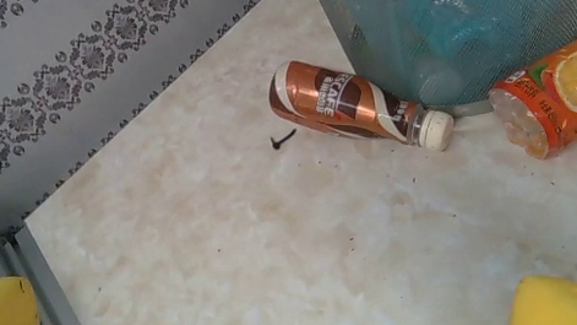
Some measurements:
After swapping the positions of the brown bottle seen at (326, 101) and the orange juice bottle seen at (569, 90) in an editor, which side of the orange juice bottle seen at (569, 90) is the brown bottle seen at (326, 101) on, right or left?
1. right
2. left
1. right
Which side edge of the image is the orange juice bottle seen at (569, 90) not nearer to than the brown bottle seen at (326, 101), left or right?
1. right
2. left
2. left
